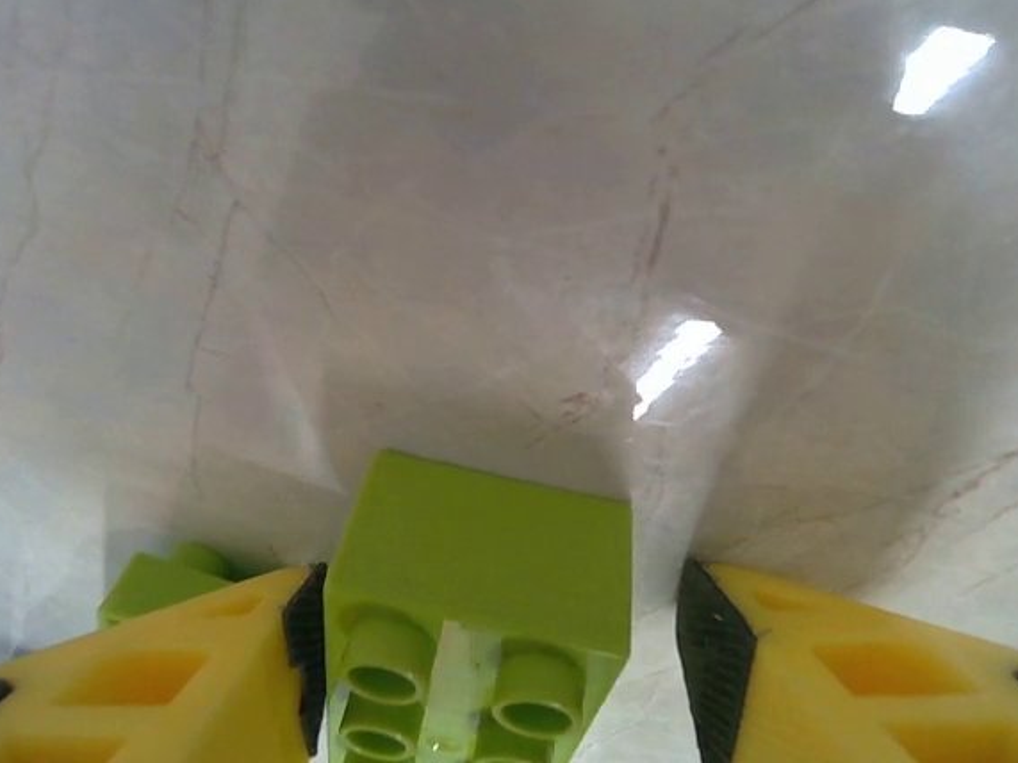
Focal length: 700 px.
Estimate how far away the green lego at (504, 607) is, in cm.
7.1
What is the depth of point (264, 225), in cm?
6.6
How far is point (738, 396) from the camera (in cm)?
7.0
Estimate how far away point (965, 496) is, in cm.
7.3
